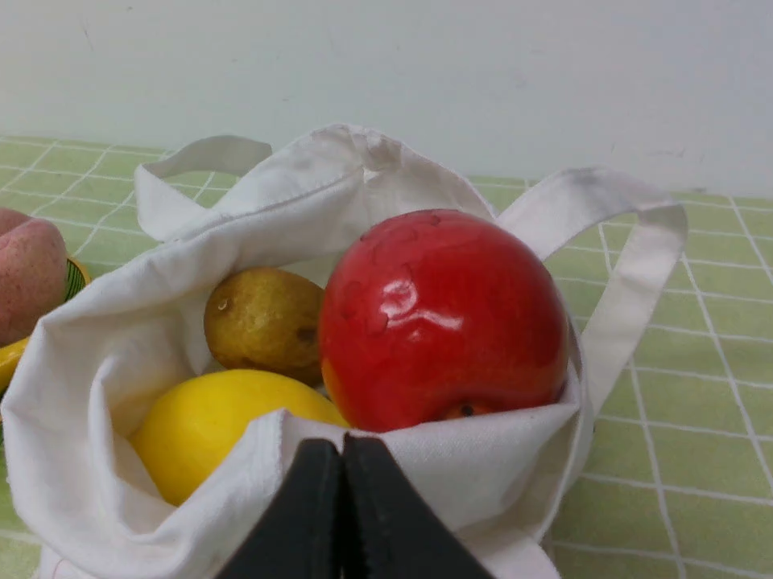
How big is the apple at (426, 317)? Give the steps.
True size ~ 7.9 cm
Edge pixels: (319, 335), (558, 295)
Apparent size = sqrt((558 - 319)**2 + (335 - 295)**2) = 242 px
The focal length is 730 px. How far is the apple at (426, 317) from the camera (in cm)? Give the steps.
Depth = focal length * true size / apparent size = 730 * 7.9 / 242 = 23.8 cm
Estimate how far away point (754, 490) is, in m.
0.33
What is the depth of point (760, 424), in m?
0.36
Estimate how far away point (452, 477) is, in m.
0.22
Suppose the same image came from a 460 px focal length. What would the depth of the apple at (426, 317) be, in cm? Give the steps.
Depth = focal length * true size / apparent size = 460 * 7.9 / 242 = 15.0 cm
